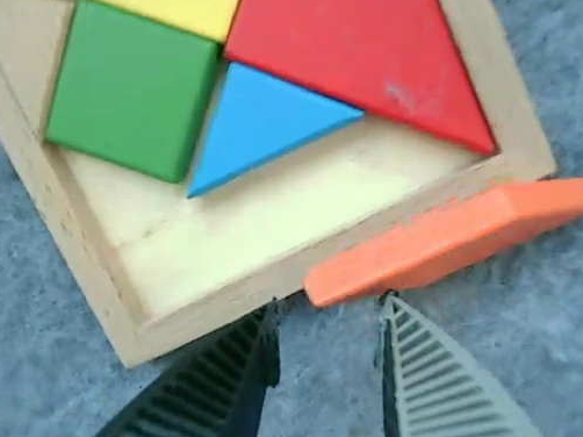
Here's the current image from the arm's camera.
(1) In the real world, how wide is the green square? (in cm)
Solution: 3.7 centimeters
(2) So how far is the blue triangle located at 257,123 from the bare strip located at 252,222? (in cm)
Solution: 2.6 centimeters
(3) how far is the red triangle located at 361,36 from the tray located at 83,265 in real life
(in cm)
Solution: 9.2 centimeters
